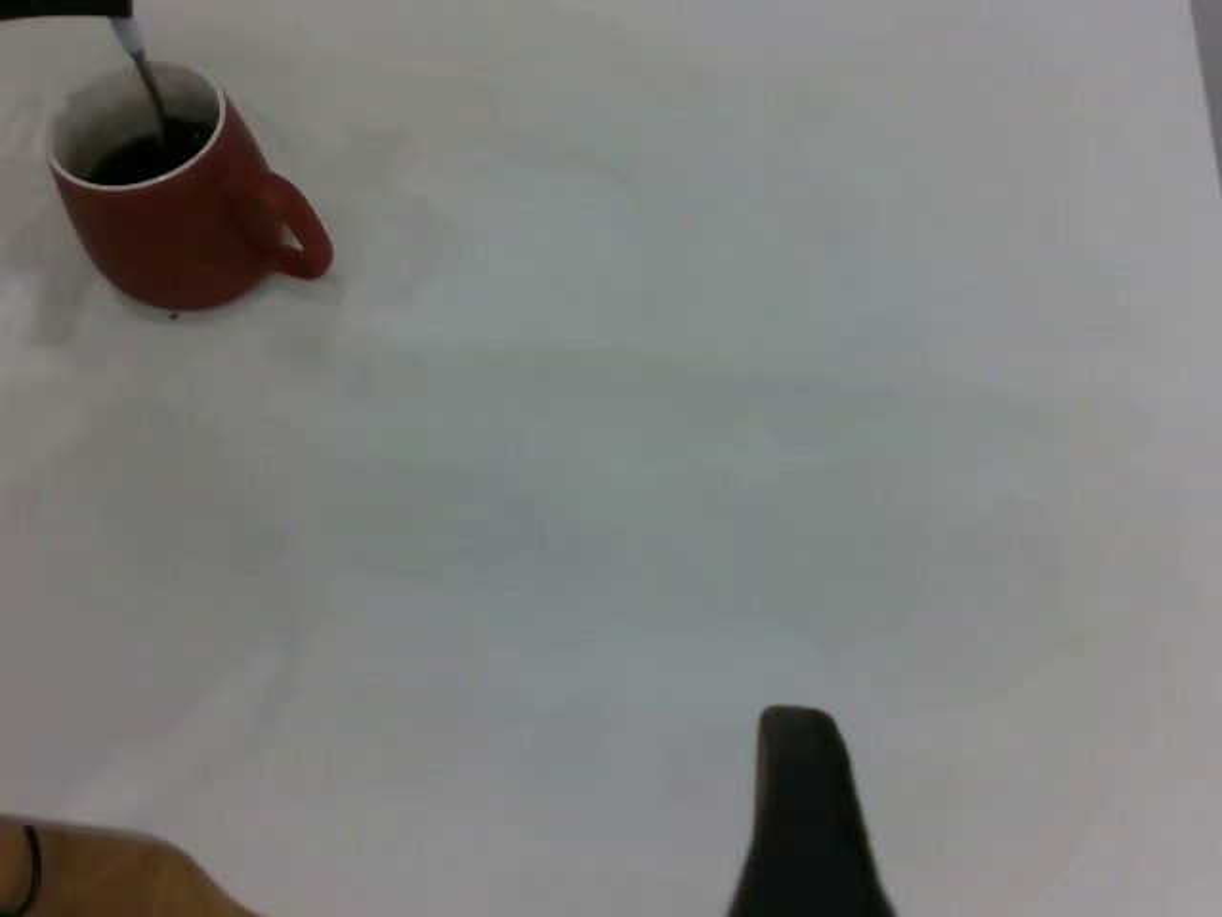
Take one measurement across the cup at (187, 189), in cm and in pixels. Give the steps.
Actual size ≈ 9.5 cm
Edge pixels: (84, 248), (259, 149)
Size in pixels = √((259 − 84)² + (248 − 149)²) = 201 px
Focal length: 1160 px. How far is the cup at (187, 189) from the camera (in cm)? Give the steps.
Depth = focal length × actual size / size in pixels = 1160 × 9.5 / 201 = 54.8 cm
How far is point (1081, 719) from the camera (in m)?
0.471
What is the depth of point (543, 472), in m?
0.528
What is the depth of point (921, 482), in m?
0.523
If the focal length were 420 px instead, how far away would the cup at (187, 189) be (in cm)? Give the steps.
Depth = focal length × actual size / size in pixels = 420 × 9.5 / 201 = 19.9 cm
